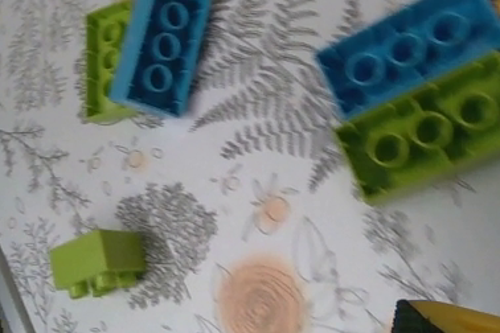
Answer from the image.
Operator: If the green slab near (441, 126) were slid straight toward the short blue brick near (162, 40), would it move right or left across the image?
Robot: Left
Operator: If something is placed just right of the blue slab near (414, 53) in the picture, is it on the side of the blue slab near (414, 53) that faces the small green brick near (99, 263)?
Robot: No
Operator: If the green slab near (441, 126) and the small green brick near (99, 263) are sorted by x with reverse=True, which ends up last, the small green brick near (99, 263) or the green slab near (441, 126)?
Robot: The small green brick
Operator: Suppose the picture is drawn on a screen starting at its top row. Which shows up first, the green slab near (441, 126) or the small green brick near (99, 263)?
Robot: The green slab
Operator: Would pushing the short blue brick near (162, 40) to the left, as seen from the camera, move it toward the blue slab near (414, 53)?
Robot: No
